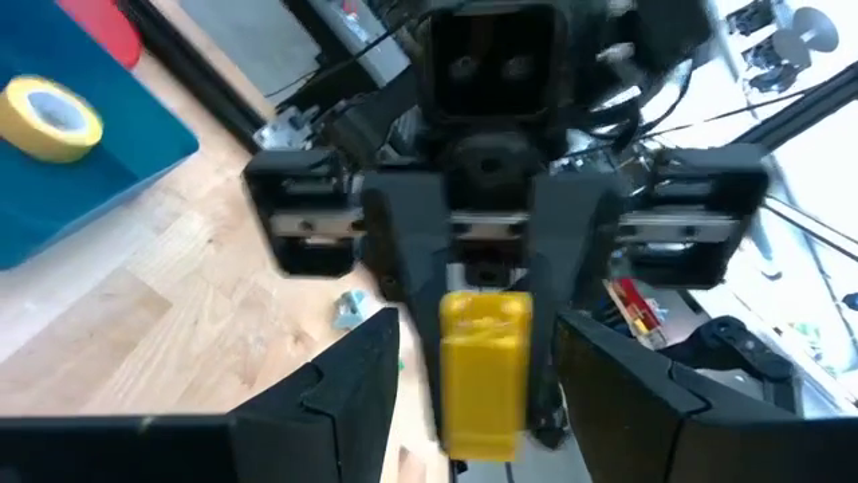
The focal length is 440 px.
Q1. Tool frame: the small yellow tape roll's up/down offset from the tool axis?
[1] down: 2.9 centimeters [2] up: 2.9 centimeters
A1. 2

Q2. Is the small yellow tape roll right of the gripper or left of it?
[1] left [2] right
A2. 1

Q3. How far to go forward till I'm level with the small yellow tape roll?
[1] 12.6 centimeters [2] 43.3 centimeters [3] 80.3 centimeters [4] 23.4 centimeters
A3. 4

